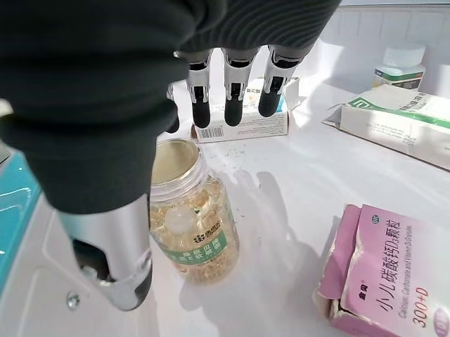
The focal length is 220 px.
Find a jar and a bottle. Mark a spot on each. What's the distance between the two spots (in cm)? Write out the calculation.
Jar: at (193, 228), depth ~ 12.2 cm
Bottle: at (402, 70), depth ~ 26.6 cm
Difference across the image ~ 28.7 cm
Depth difference = 26.6 - 12.2 = 14.4 cm
Straight-line distance = sqrt(difference across the image**2 + depth difference**2) = sqrt(28.7**2 + 14.4**2) = 32.1 cm
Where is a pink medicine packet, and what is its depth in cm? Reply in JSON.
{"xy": [384, 284], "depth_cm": 11.1}
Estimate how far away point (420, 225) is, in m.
0.13
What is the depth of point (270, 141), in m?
0.28
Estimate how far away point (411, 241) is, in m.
0.13
